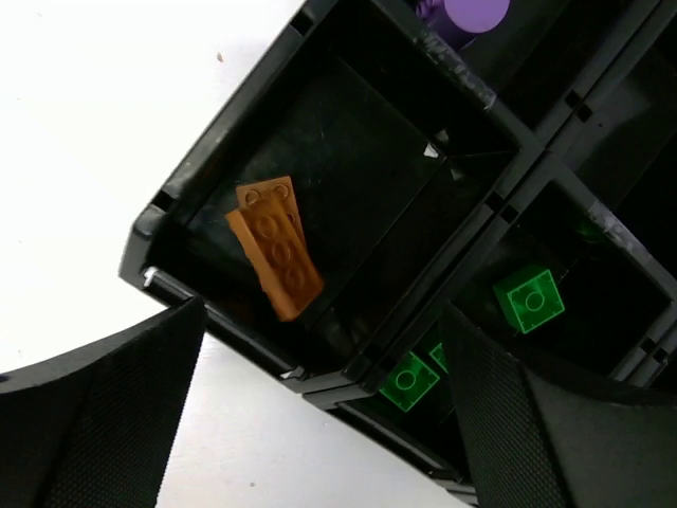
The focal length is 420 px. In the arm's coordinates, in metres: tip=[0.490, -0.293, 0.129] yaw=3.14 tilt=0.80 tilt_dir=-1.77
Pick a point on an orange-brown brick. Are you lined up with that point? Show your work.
Orange-brown brick: pixel (292, 283)
Going straight down, the gripper lands at: (299, 273)
Gap right in the image ≈ -0.003 m
Gap up in the image ≈ -0.005 m
Image right, in the arm's axes = (cos(yaw), sin(yaw)) = (cos(3.14), sin(3.14)) = (-1.000, 0.002)
Image up, in the arm's axes = (-sin(yaw), cos(yaw)) = (-0.002, -1.000)
Move = gap right × image right + gap up × image up = -0.003 × (-1.000, 0.002) + (-0.005) × (-0.002, -1.000) = (0.003, 0.005) m
Goal = tip + move = (0.490, -0.293) + (0.003, 0.005) = (0.493, -0.288) m
Length of the move = √(0.003² + 0.005²) = 0.006 m
Lined up (within 0.02 m)? 0.006 < 0.02, so yes
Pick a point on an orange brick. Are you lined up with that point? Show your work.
Orange brick: pixel (250, 193)
Going straight down, the gripper lands at: (299, 273)
Gap right in the image ≈ -0.026 m
Gap up in the image ≈ 0.044 m
Image right, in the arm's axes = (cos(yaw), sin(yaw)) = (cos(3.14), sin(3.14)) = (-1.000, 0.002)
Image up, in the arm's axes = (-sin(yaw), cos(yaw)) = (-0.002, -1.000)
Move = gap right × image right + gap up × image up = -0.026 × (-1.000, 0.002) + 0.044 × (-0.002, -1.000) = (0.026, -0.044) m
Goal = tip + move = (0.490, -0.293) + (0.026, -0.044) = (0.516, -0.337) m
Length of the move = √(0.026² + (-0.044)²) = 0.051 m
Lined up (within 0.02 m)? 0.051 ≥ 0.02, so no
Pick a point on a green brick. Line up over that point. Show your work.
Green brick: pixel (530, 301)
Going straight down, the gripper lands at: (299, 273)
Gap right in the image ≈ 0.147 m
Gap up in the image ≈ -0.021 m
Image right, in the arm's axes = (cos(yaw), sin(yaw)) = (cos(3.14), sin(3.14)) = (-1.000, 0.002)
Image up, in the arm's axes = (-sin(yaw), cos(yaw)) = (-0.002, -1.000)
Move = gap right × image right + gap up × image up = 0.147 × (-1.000, 0.002) + (-0.021) × (-0.002, -1.000) = (-0.147, 0.021) m
Goal = tip + move = (0.490, -0.293) + (-0.147, 0.021) = (0.343, -0.272) m
Length of the move = √((-0.147)² + 0.021²) = 0.148 m
Lined up before the move (within 0.02 m)? 0.148 ≥ 0.02, so no
